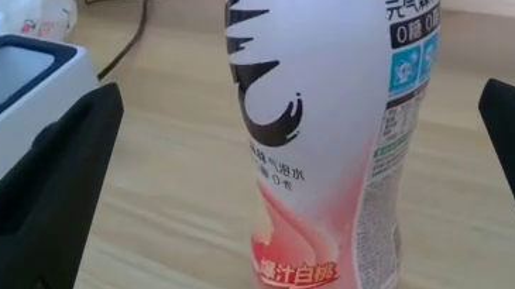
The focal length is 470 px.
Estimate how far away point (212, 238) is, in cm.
26.3
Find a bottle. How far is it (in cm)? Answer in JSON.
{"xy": [330, 103], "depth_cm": 12.6}
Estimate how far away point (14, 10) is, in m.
0.42
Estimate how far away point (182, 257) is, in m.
0.25
